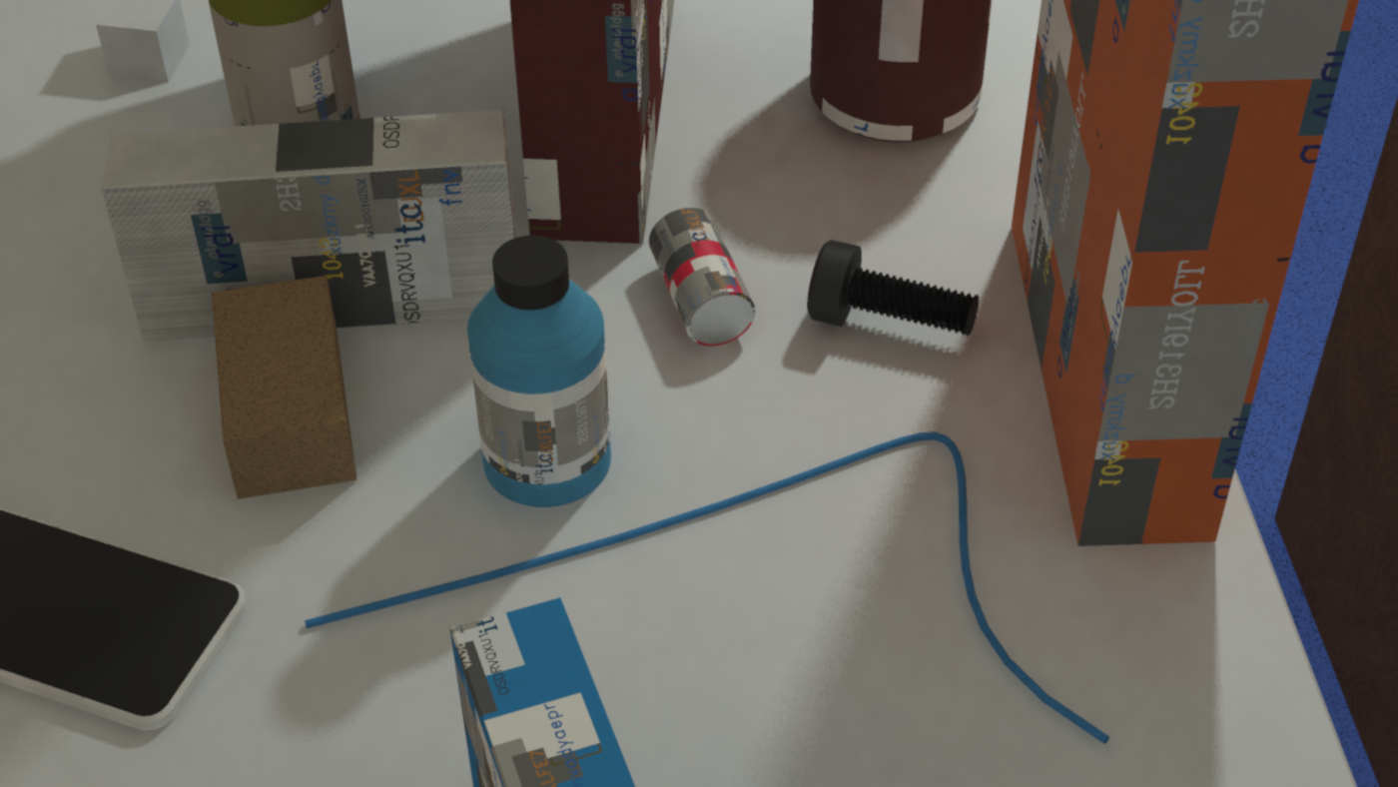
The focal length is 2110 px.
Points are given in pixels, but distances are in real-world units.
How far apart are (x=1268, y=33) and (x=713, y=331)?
33.3 cm

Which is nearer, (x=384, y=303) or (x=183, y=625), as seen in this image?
(x=183, y=625)

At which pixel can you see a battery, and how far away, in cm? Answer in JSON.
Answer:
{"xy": [701, 277], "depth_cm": 95.3}

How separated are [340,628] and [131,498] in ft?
0.396

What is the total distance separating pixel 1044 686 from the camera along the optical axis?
83.4 centimetres

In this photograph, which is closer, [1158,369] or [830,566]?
[1158,369]

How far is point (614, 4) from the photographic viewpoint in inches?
36.06

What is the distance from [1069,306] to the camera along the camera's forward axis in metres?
0.884

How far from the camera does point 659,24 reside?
1056 millimetres

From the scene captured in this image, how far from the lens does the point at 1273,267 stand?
771mm

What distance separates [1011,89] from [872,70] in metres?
0.102

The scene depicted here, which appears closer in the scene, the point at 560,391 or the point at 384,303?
the point at 560,391

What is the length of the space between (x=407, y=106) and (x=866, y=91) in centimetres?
23.9

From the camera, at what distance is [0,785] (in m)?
0.805

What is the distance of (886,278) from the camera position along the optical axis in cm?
95.8

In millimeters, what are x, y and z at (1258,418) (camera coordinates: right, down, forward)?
(467, 21, 1758)

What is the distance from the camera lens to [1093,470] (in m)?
0.849

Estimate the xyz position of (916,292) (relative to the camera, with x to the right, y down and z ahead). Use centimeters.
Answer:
(9.8, -4.6, 95.3)

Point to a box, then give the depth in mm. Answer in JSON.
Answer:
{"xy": [312, 216], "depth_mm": 927}
